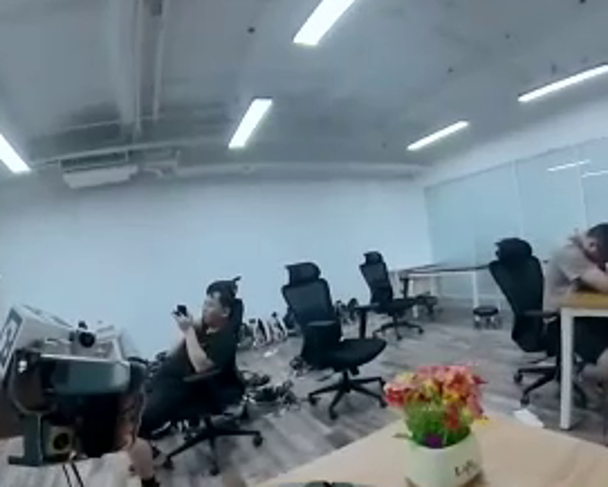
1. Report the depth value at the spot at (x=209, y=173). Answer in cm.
approximately 529 centimeters
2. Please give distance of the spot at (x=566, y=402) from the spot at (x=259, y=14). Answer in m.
approximately 3.97 meters
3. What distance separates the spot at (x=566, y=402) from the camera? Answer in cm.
approximately 136 centimeters
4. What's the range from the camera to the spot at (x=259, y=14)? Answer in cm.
approximately 315 centimeters
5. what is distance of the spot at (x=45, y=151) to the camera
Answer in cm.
approximately 392 centimeters
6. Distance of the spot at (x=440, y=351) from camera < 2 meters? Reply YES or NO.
NO
